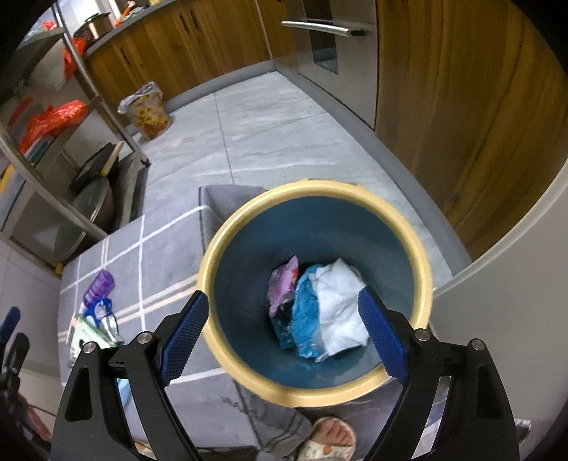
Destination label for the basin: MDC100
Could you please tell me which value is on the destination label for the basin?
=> The destination label for the basin reads MDC100.
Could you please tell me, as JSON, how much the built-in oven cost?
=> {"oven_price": null, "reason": "The price cannot be told from the photo."}
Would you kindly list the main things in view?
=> Round basin, crumpled wrappers, checked cloth, metal rack, pans, oven, wooden cabinets, sandal, gripper.
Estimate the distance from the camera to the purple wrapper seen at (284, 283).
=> About 14.9 in
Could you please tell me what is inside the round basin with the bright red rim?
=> The rim is yellowish; it holds crumpled wrappers.
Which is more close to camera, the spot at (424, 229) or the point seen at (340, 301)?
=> The point seen at (340, 301)
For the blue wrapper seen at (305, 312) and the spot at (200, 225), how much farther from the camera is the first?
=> About 2.4 in
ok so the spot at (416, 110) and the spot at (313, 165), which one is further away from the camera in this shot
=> The spot at (313, 165)
